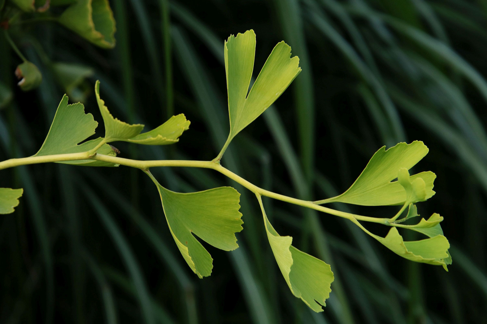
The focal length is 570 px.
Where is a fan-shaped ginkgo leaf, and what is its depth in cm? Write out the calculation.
Pixel: (384, 178)
Opposite edges: (317, 203), (427, 151)
Apparent size = sqrt((427 - 317)^2 + (203 - 151)^2) = 122 px
True size: about 6.7 cm
Depth = focal length * true size / apparent size = 570 * 6.7 / 122 = 31.3 cm
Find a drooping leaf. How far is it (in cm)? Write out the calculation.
Pixel: (300, 268)
Opposite edges: (257, 196), (325, 305)
Apparent size = sqrt((325 - 257)^2 + (305 - 196)^2) = 128 px
True size: about 6.9 cm
Depth = focal length * true size / apparent size = 570 * 6.9 / 128 = 30.7 cm
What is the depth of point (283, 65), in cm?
31.9
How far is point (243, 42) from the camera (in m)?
0.325
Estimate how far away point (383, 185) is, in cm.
32.0
